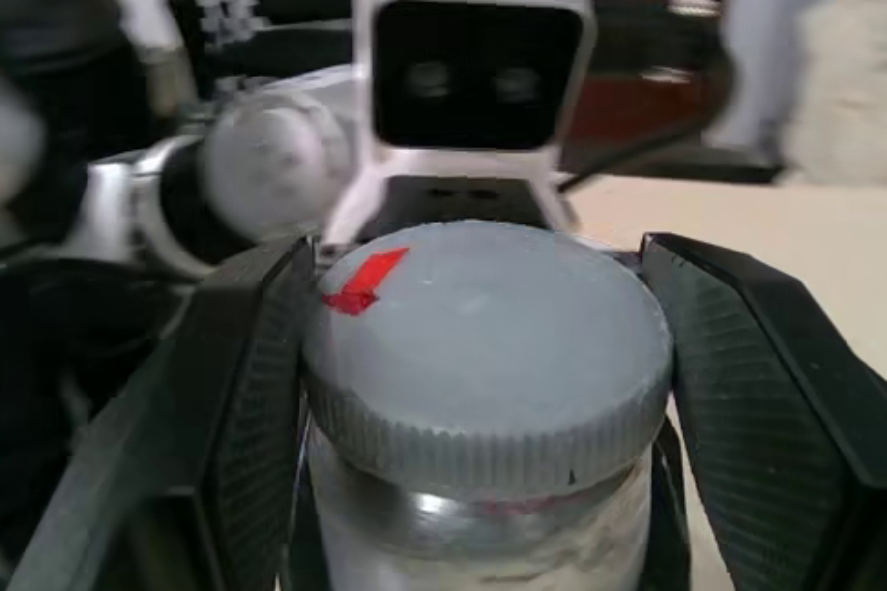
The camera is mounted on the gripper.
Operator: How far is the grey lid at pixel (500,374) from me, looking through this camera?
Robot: 8.0 centimeters
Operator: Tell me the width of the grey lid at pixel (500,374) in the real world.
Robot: 4.1 centimeters
